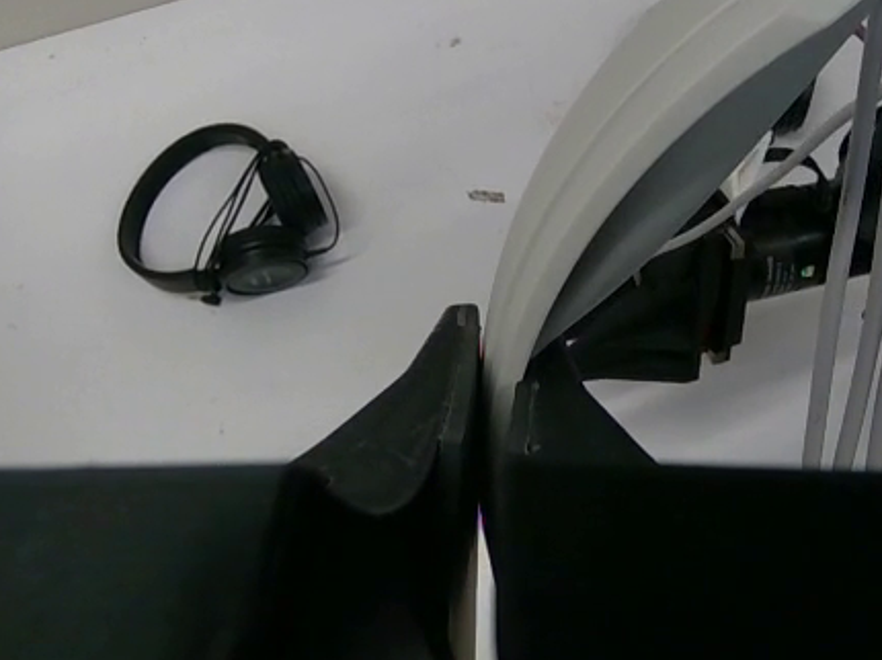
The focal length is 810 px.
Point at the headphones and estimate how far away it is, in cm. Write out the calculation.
Position in the image: (263, 259)
Edge pixels: (164, 288), (291, 152)
Apparent size = sqrt((291 - 164)^2 + (288 - 152)^2) = 186 px
Actual size: about 14.2 cm
Distance = focal length * actual size / apparent size = 810 * 14.2 / 186 = 61.8 cm
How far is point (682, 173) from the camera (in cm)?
11.2
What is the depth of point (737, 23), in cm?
9.8
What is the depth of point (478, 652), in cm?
11.1
